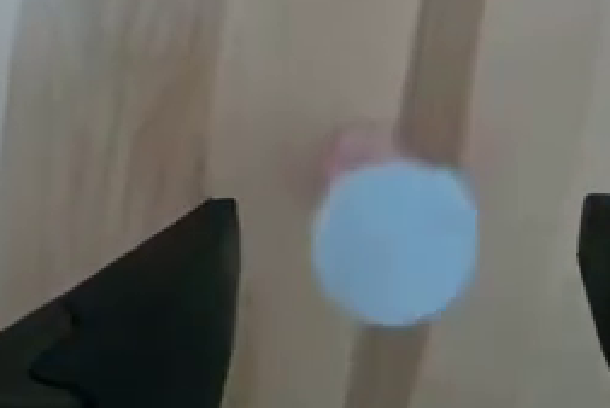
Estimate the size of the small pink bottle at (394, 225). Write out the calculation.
True span ~ 2.9 cm
Edge pixels: (388, 325), (400, 150)
Span in the image = sqrt((400 - 388)**2 + (325 - 150)**2) = 175 px
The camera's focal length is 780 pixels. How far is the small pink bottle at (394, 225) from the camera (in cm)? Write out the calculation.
Depth = focal length * true span / span in the image = 780 * 2.9 / 175 = 12.9 cm
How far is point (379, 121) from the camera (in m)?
0.19
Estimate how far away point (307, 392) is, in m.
0.19
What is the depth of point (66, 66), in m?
0.18
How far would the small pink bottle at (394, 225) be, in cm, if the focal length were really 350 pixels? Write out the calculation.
Depth = focal length * true span / span in the image = 350 * 2.9 / 175 = 5.8 cm
